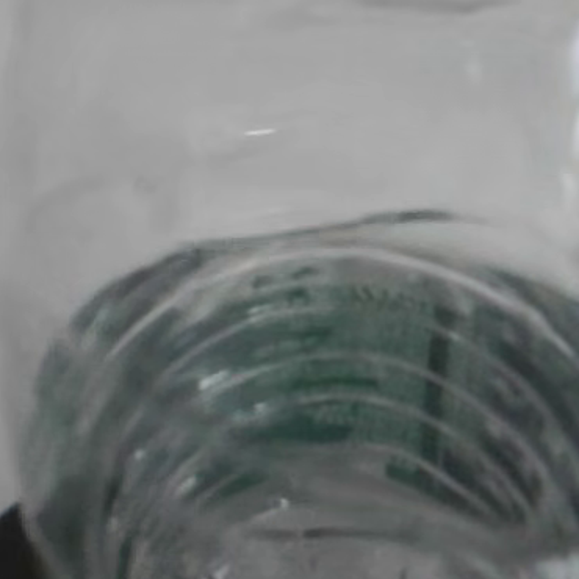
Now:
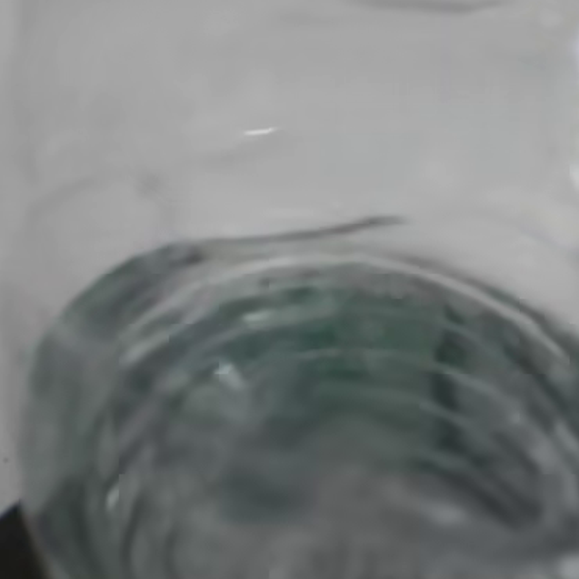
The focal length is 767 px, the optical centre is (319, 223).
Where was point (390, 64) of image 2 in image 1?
[430, 78]
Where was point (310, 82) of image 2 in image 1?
[350, 93]
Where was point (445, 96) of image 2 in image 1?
[485, 110]
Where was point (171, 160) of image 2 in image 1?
[213, 168]
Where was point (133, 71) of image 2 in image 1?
[177, 79]
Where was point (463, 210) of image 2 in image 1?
[504, 225]
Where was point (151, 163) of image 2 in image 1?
[193, 170]
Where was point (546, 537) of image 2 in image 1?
on the gripper
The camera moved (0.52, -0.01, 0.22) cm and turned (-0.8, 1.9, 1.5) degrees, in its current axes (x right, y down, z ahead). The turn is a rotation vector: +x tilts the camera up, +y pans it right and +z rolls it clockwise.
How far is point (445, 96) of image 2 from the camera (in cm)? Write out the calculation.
Match in image 1: (485, 110)
Lens distortion: small
Without the rotation = (485, 110) rotated by (0.8, -1.9, -1.5) degrees = (456, 96)
Shift in x = 456 - 445 = 11 px
Pixels from centre = 456 - 319 = 137 px
Depth = (focal length * move right - pixels from centre * move ahead) / shift = (767 * 0.52 - 137 * 0.22) / 11 = (398.84 - 30.14) / 11 = 368.7 / 11 = 33.5 cm
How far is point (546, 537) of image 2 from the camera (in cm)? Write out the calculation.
Match in image 1: it moves with the camera, so can't triangulate
Depth ~ 9.9 cm
